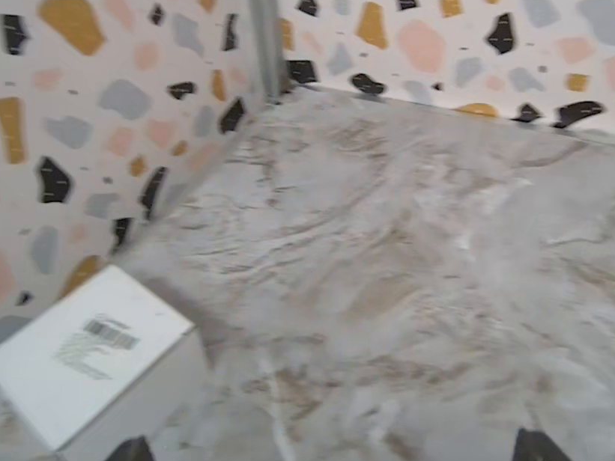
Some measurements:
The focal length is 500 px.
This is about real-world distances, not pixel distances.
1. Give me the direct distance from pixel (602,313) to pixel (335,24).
16.7 inches
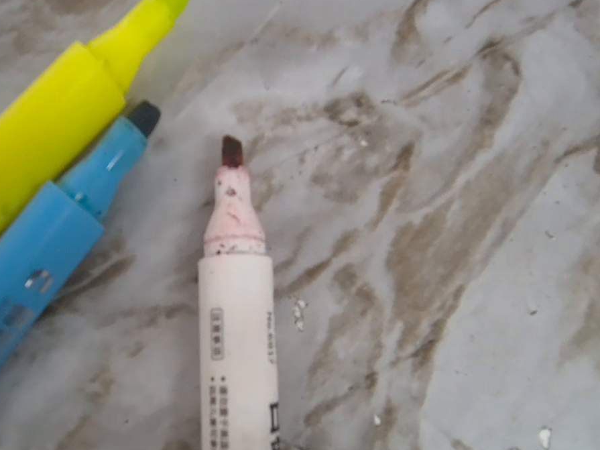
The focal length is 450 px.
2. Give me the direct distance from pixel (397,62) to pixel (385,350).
2.5 inches
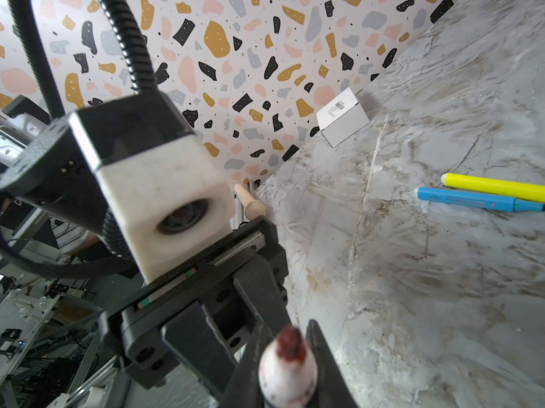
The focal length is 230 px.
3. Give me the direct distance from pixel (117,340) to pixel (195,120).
23.3 inches
